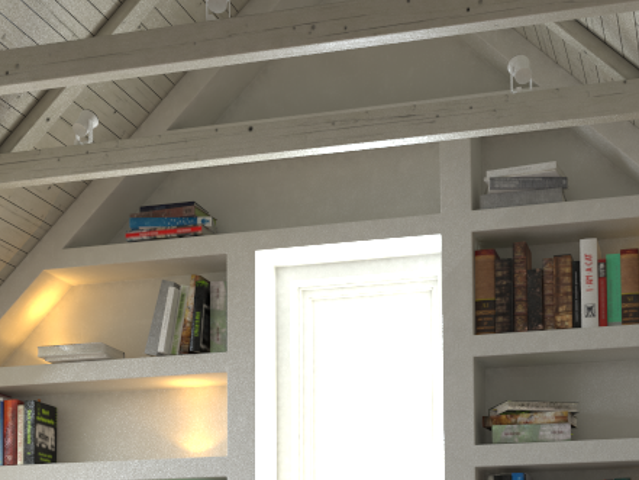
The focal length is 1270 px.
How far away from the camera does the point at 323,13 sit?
9.81ft

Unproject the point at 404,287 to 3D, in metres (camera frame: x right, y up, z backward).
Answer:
(0.28, -0.16, -4.26)

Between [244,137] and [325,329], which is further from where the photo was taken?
[325,329]

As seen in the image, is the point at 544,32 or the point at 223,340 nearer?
the point at 544,32

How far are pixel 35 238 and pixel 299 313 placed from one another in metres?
0.91

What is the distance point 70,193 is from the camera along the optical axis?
4.34 metres

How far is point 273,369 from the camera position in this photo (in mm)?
4200

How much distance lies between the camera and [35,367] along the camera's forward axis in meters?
4.27

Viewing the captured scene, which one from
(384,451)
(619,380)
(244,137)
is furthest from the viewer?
(384,451)

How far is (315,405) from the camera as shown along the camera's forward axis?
427 centimetres

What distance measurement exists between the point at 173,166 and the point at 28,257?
0.91m

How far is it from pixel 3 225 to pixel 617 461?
206 cm

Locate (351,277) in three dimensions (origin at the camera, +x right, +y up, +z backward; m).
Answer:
(0.10, -0.12, -4.25)

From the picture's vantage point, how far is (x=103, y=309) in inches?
176

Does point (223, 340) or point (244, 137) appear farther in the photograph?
point (223, 340)

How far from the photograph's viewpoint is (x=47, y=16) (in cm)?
375

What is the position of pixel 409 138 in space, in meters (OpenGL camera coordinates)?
(0.24, 0.26, -3.51)

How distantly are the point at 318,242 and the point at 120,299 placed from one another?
2.64 ft

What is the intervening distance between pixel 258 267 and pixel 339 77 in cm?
72

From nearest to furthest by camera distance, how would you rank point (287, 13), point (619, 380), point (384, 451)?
point (287, 13) < point (619, 380) < point (384, 451)

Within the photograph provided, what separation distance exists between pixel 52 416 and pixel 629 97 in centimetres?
219

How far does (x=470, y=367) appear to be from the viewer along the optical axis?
3832 millimetres

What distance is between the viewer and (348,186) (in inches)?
170
